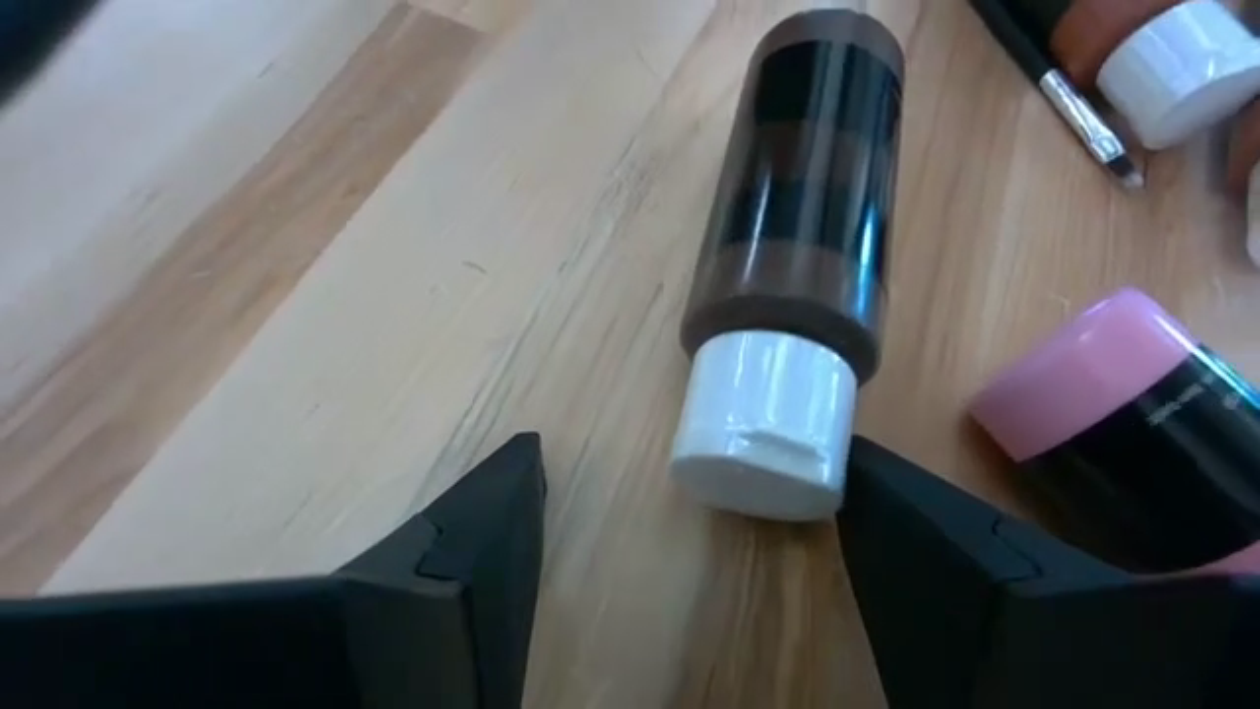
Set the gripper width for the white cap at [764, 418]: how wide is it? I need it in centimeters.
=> 2.4
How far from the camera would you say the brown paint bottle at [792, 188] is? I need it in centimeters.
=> 10.3
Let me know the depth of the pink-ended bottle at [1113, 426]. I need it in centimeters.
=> 9.6
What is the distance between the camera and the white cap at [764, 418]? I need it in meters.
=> 0.088
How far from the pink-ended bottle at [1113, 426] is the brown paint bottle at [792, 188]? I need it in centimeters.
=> 6.1
